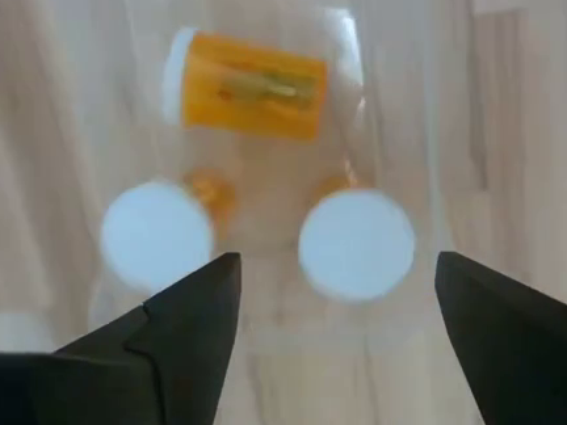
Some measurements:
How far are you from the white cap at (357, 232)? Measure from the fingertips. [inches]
Roughly 2.3 inches
